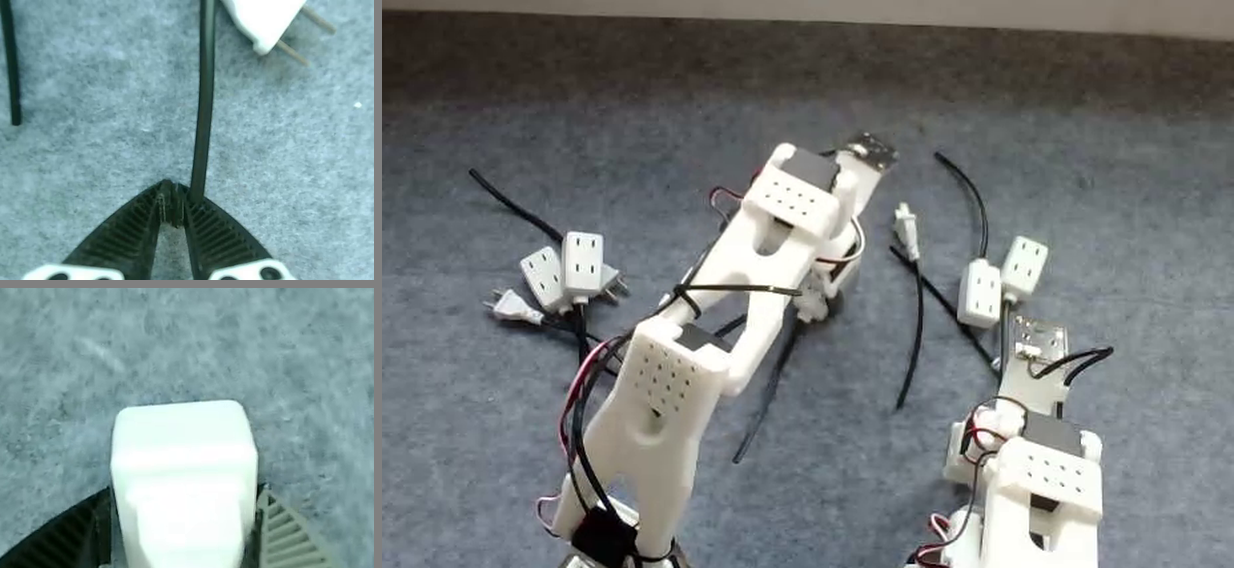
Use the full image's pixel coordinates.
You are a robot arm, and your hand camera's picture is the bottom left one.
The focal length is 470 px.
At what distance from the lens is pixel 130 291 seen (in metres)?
0.100

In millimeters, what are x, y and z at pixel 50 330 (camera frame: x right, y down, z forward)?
(-30, -22, 102)

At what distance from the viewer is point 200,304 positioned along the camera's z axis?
0.103 m

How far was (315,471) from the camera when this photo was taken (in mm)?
124

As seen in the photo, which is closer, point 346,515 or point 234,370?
point 234,370

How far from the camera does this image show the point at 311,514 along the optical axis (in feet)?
0.424

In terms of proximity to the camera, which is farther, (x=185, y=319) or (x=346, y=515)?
(x=346, y=515)

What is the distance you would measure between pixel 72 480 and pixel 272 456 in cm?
5.1

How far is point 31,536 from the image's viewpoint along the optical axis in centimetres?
10.2

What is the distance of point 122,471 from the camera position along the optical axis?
0.330 feet

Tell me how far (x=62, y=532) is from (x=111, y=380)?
37mm

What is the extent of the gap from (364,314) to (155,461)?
56 mm

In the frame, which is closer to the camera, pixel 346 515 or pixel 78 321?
pixel 78 321

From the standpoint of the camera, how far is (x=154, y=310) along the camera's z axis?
10.2 centimetres

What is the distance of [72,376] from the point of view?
0.351 ft

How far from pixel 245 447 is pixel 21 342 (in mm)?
55

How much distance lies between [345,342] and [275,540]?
0.154 feet

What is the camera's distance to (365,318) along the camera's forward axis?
108 mm

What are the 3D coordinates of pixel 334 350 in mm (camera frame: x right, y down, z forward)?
(33, -17, 110)

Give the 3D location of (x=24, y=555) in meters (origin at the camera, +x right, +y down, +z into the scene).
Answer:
(-0.035, 0.027, 0.097)
